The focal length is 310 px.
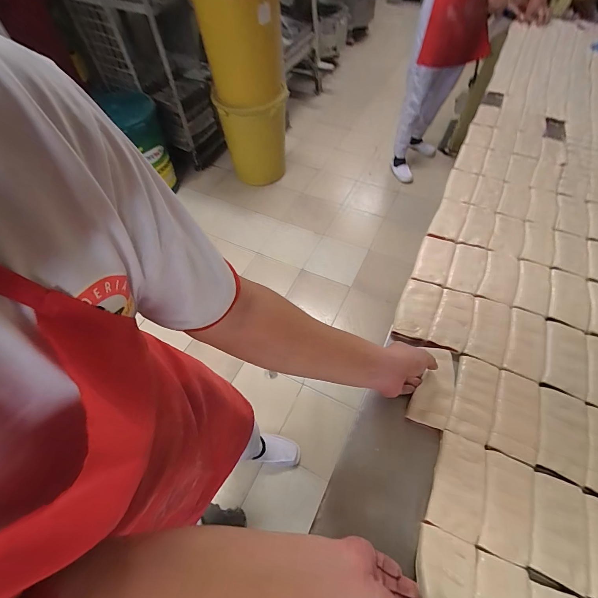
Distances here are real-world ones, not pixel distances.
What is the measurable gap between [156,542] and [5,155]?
1.055ft

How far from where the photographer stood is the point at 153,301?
270 mm

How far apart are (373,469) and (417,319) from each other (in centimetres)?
28.8

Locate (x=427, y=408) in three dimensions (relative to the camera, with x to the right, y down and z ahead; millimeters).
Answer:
(218, 185, 518)

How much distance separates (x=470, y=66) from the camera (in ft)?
6.877

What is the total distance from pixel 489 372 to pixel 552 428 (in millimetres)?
117

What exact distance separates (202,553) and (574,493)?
0.524m

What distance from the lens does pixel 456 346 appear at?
0.584 metres

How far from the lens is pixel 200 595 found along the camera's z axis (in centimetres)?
26.4

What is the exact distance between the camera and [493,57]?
2015 mm

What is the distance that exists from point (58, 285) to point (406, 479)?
0.521 m

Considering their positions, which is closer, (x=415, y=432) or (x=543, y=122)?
(x=415, y=432)

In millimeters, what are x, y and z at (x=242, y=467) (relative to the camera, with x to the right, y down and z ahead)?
(-237, 702, 1285)

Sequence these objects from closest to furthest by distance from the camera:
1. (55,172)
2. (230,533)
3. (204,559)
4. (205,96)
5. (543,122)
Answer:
(55,172) < (204,559) < (230,533) < (543,122) < (205,96)

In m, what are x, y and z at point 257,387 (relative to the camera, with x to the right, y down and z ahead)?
(-0.194, 0.419, 1.454)

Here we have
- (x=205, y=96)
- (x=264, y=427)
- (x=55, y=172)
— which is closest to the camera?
(x=55, y=172)

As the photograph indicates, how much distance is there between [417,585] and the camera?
0.395 m

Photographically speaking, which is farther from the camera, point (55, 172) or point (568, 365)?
point (568, 365)

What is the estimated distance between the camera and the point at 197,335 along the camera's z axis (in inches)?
14.68

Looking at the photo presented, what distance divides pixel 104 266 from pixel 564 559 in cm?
64.8

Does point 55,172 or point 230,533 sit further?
point 230,533

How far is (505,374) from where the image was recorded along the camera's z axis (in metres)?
0.552

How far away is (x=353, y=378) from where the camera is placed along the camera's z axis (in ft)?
1.413
